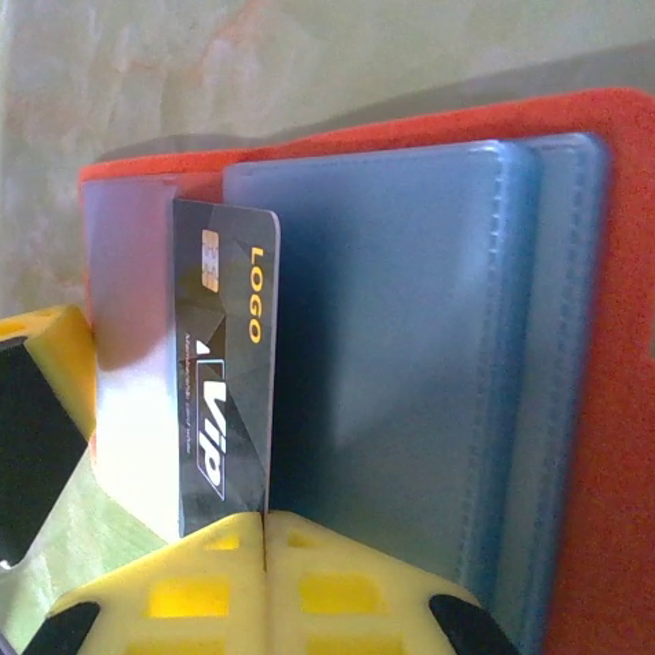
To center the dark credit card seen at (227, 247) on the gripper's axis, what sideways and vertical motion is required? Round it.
left 1cm; up 4cm
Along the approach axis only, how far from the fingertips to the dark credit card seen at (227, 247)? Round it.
3cm
